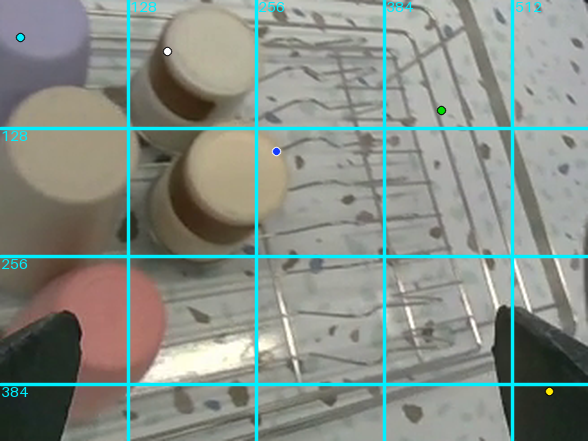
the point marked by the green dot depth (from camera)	67.5 cm
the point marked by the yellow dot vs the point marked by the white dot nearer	the point marked by the yellow dot
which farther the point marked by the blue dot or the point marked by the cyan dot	the point marked by the blue dot
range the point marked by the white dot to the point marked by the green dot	33.5 cm
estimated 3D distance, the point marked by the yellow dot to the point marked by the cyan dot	32.8 cm
